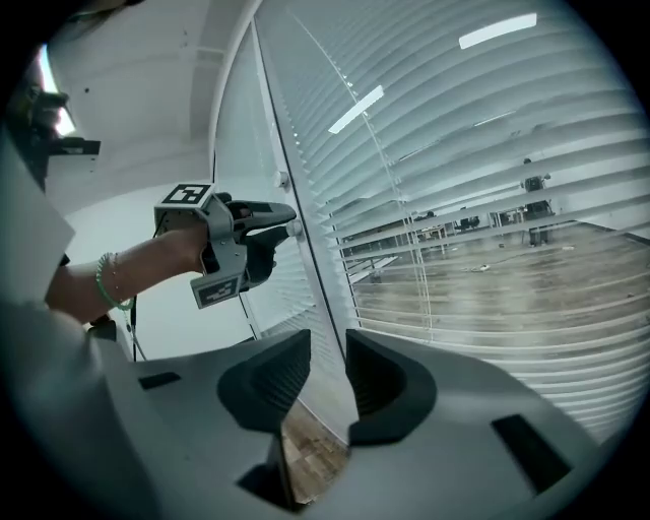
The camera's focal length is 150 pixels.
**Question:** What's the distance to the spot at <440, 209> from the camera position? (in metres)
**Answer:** I'd estimate 0.143 m.

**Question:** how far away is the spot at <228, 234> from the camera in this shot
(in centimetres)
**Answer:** Approximately 15.3 cm.

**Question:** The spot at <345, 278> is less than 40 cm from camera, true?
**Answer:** yep

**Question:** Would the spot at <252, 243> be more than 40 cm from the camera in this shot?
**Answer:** nope

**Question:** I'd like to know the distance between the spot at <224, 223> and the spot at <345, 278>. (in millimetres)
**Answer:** roughly 206 mm

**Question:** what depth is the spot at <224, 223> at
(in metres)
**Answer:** Looks like 0.150 m.

